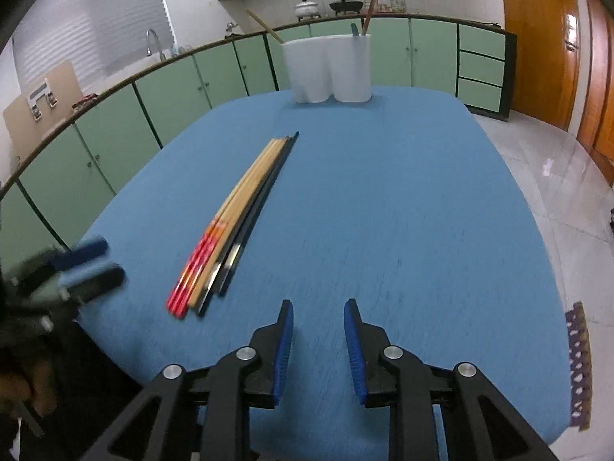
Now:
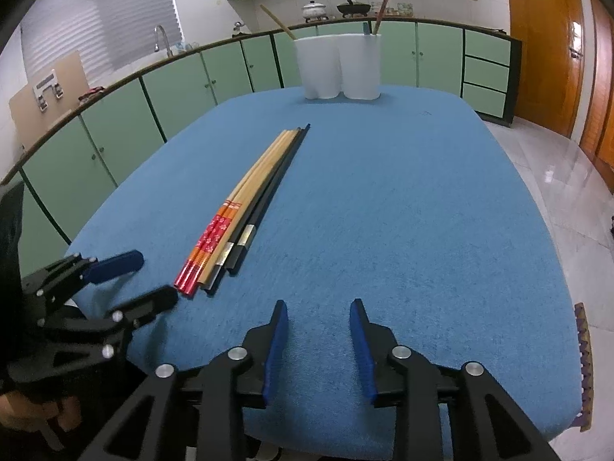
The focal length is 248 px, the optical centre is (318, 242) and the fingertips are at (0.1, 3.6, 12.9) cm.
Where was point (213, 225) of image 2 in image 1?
[201, 245]
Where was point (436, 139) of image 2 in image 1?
[427, 144]
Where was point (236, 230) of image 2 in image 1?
[224, 249]
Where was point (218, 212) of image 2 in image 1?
[206, 231]
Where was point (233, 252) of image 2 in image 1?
[220, 273]
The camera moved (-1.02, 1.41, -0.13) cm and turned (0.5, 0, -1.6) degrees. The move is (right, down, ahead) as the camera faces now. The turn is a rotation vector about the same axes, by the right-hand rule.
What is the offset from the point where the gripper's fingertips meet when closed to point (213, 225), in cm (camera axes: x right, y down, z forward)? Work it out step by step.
In image 1: (201, 245)
Lens distortion: small
With the camera's turn undone = (201, 245) rotated by (-0.5, 0, 1.6) degrees = (201, 244)
Shift in y = 244 - 225 = 19 px
Pixels from centre = 244 - 242 = 2 px
Depth = (focal length · move down - pixels from centre · move ahead) / shift = (248 · 1.41 - 2 · (-0.13)) / 19 = (349.68 - (-0.26)) / 19 = 349.94 / 19 = 18.4 cm
Right of the camera ≈ -8.4 cm
Down from the camera ≈ -1.4 cm
From the fingertips = (right, down, depth) - fingertips = (-8.4, -1.4, 18.4) - (0.1, 3.6, 12.9) = (-8.5, -5.0, 5.5) cm
Would the fingertips close on that exact spot? no
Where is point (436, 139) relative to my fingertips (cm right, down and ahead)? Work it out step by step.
In image 1: (427, 144)
Lens distortion: too large to triangulate
Estimated depth ≈ 25.1 cm
Right of the camera ≈ 14.1 cm
Down from the camera ≈ -12.2 cm
From the fingertips = (right, down, depth) - fingertips = (14.1, -12.2, 25.1) - (0.1, 3.6, 12.9) = (14.0, -15.8, 12.2) cm
Would the fingertips close on that exact spot? no
